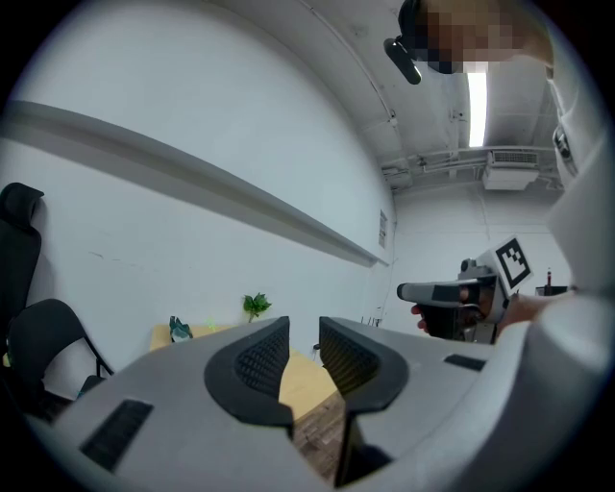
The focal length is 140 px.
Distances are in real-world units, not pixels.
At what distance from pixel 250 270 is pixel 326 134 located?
132.6 cm

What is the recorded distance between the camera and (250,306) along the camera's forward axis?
2.601ft

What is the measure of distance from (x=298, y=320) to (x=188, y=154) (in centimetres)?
128.3

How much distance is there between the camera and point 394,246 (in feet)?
8.922

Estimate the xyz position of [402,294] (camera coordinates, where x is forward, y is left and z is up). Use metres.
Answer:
(0.166, -0.125, -0.064)

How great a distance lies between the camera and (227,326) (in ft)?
2.330

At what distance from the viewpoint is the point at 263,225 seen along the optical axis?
90.6cm

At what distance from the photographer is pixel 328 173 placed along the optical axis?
1.135 m

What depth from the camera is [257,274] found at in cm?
87.4

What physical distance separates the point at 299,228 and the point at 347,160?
966 millimetres

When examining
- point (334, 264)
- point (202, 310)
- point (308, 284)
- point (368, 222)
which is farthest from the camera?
point (368, 222)

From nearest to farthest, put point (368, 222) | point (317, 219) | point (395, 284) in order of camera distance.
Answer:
1. point (317, 219)
2. point (368, 222)
3. point (395, 284)

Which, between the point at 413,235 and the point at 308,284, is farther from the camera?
the point at 413,235

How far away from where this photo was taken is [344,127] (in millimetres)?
1415

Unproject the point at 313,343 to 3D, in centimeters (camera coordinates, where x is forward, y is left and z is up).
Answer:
(126.8, -6.8, -96.0)

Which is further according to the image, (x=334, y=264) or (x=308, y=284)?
(x=334, y=264)

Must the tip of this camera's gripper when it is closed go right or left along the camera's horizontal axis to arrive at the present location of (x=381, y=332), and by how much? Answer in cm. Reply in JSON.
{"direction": "right", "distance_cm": 3.6}

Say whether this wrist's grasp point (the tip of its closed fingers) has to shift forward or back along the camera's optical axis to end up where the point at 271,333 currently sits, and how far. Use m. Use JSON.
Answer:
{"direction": "back", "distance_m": 0.021}

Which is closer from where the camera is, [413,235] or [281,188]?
[281,188]

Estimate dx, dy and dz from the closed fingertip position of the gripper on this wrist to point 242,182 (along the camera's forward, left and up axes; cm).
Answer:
(54.4, 32.7, 37.2)

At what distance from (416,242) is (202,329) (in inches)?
130.17

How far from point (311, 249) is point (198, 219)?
86.0 centimetres

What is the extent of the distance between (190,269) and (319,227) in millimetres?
927

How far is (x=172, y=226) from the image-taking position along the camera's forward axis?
0.541m

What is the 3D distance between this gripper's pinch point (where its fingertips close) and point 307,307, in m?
1.195

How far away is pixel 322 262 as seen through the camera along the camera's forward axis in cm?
133.6

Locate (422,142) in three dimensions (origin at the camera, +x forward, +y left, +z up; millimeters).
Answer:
(1627, -1809, 1622)
